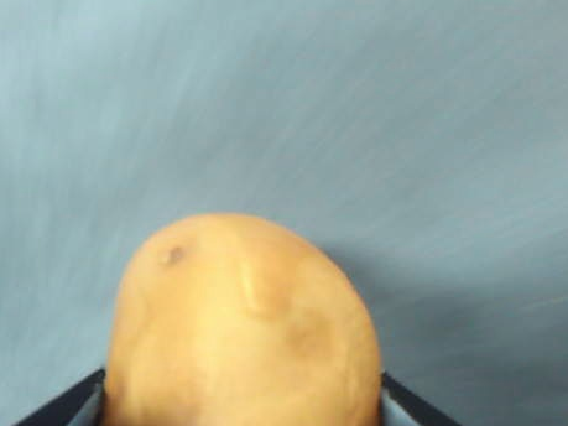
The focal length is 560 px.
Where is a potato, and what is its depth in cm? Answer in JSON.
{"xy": [240, 422], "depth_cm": 9.4}
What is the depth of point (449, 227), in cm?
19.3
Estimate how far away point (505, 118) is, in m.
0.194
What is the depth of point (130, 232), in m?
0.203
